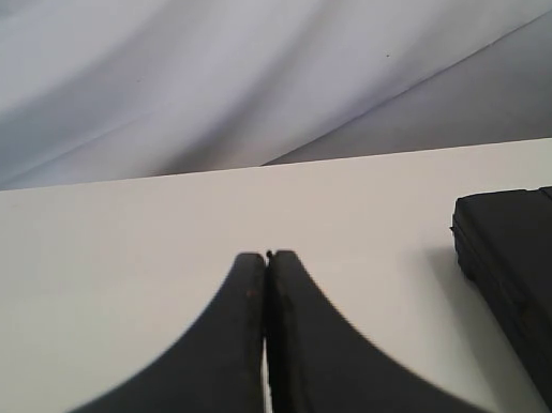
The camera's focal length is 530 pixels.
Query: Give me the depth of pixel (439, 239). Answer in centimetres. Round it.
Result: 51
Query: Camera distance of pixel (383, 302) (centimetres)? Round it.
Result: 44
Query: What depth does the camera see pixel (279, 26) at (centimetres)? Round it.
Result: 88
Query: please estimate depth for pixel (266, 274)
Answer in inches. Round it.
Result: 4
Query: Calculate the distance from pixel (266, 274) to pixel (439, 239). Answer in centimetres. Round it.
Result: 43
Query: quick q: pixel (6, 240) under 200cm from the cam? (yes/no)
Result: yes
